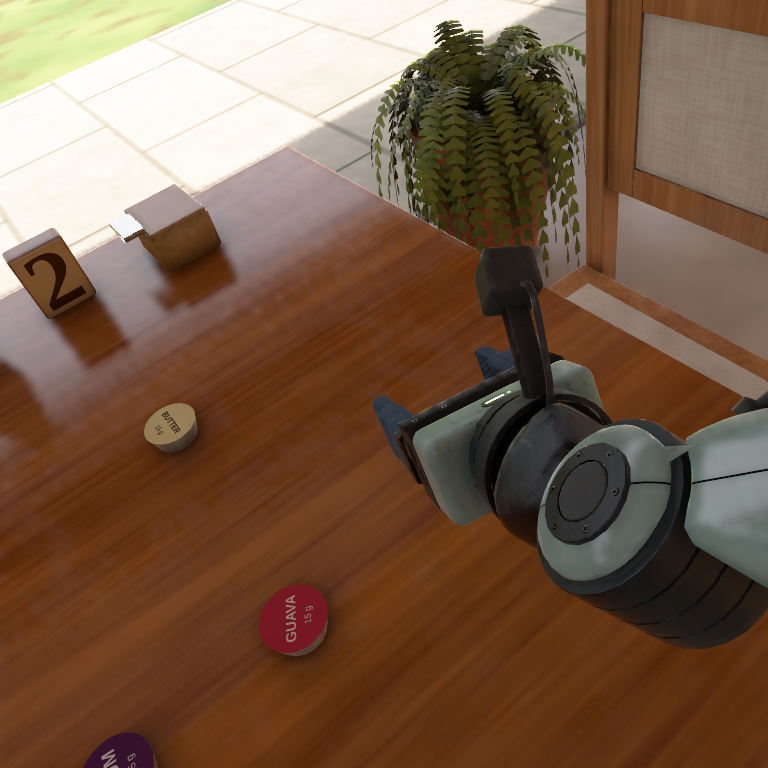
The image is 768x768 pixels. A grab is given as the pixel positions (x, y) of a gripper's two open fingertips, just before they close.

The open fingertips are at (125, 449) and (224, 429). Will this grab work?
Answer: Yes

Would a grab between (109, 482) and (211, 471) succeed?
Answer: No

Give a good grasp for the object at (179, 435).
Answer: [[141, 454], [209, 412]]

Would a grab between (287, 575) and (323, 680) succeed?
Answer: Yes

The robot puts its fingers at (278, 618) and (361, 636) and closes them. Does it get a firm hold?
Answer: No

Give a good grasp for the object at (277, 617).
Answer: [[255, 660], [341, 594]]

